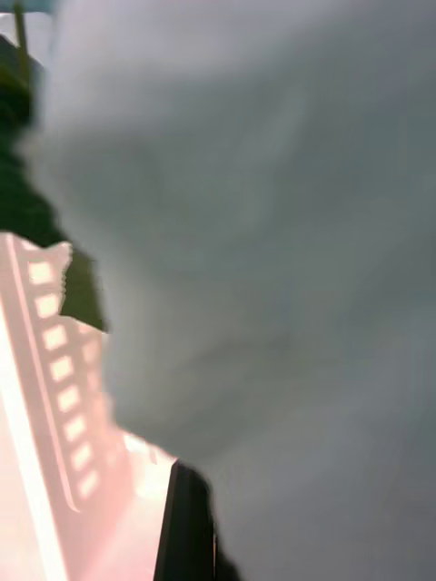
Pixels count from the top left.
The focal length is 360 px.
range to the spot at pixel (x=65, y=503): 26 cm
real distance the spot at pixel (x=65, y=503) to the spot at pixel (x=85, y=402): 7 cm
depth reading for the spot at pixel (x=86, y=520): 28 cm
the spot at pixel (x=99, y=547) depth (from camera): 29 cm
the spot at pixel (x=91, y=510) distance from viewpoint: 29 cm
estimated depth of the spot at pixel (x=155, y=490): 35 cm
